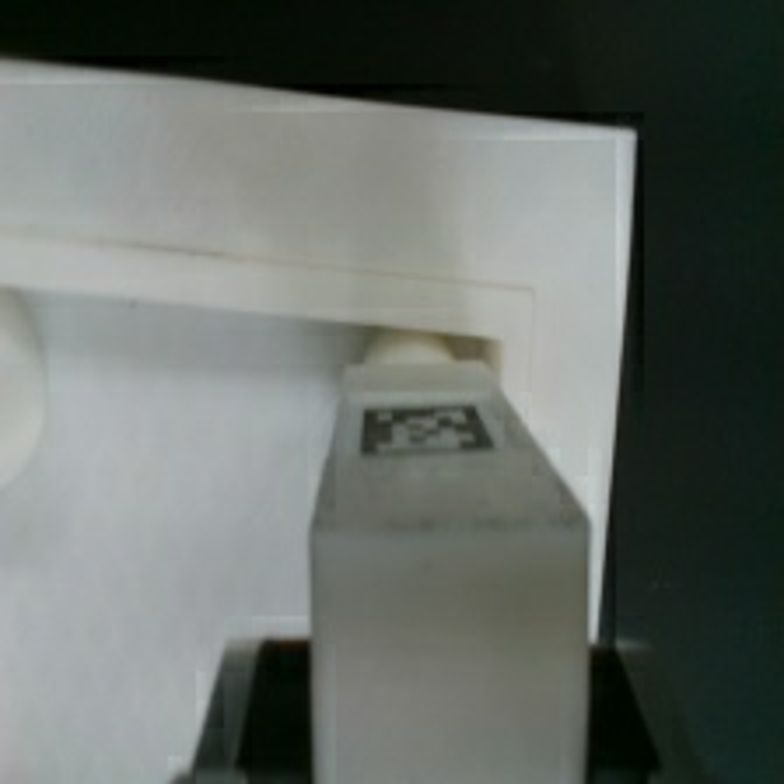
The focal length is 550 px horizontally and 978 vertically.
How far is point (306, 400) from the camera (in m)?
0.153
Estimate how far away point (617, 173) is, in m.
0.121
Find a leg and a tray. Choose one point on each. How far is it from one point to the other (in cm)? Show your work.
Leg: at (439, 544), depth ≈ 6.1 cm
Tray: at (211, 334), depth ≈ 15.0 cm
Difference in the image plane ≈ 5.8 cm
Depth difference = 15.0 − 6.1 = 8.9 cm
Total distance = √(difference in the image plane² + depth difference²) = √(5.8² + 8.9²) = 10.6 cm
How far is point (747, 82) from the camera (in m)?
0.146
